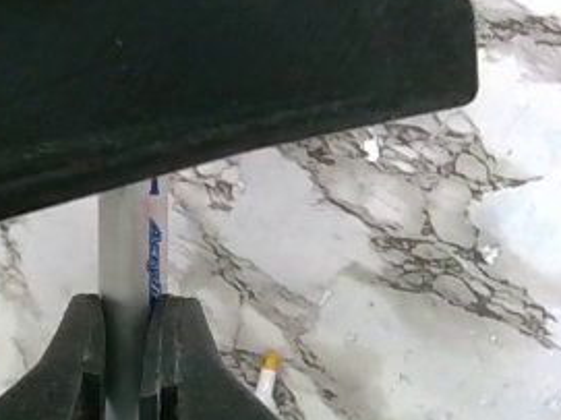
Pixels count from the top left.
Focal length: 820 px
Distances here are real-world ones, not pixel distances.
- From pixel (158, 309), how far is pixel (243, 249)? Round it. Say it as you would aloud.
- seventeen centimetres
- What is the distance between the camera and pixel (537, 408)? Round it. Say it as you would aloud.
- twenty-nine centimetres
- pixel (27, 127) or pixel (243, 249) nearer to camera
- pixel (27, 127)
- Say the depth of pixel (392, 61). Round it. Say it as you would aloud.
- ten centimetres
- Tell me how far into the scene pixel (158, 309) sits, measured from the camera. Round it. Say it as you would aloud.
- thirteen centimetres
- In the actual world, pixel (27, 127) is how far from pixel (392, 61)? Round it. Say it as you would aloud.
- four centimetres
- Depth reading at pixel (166, 90)? Round it. Say it as you would aloud.
- nine centimetres
- Determine the distance from pixel (166, 90) to pixel (537, 408). Round it. Say it as you would aloud.
- twenty-four centimetres
